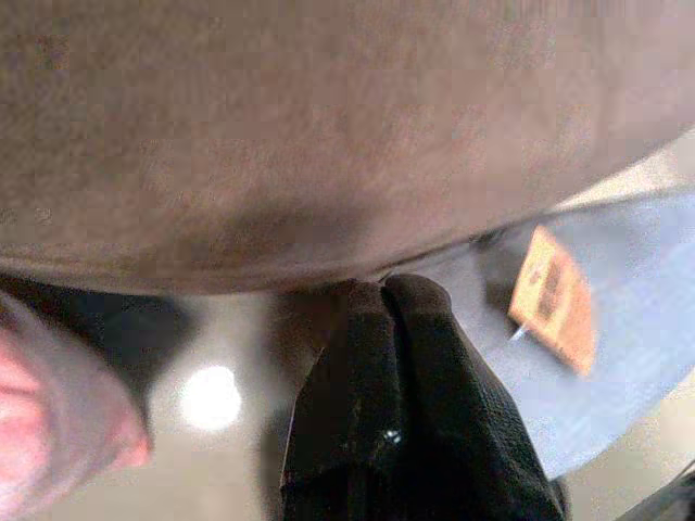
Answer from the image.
Question: please estimate depth for the point at 323,72
Measure in inches. Round it. Return JSON.
Answer: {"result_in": 6}

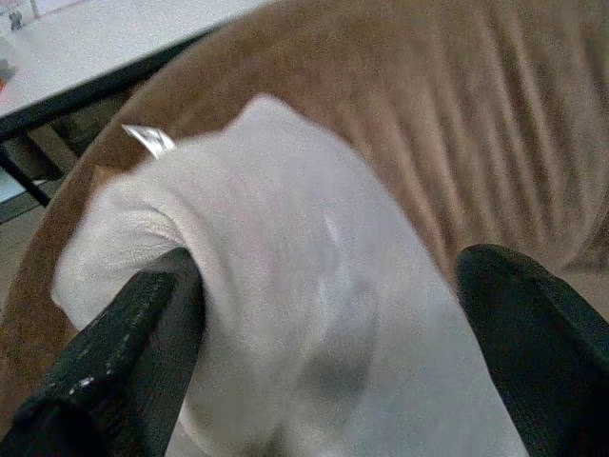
Question: please estimate depth for the point at 471,184
Measure in inches. Round it. Return JSON.
Answer: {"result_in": 16}

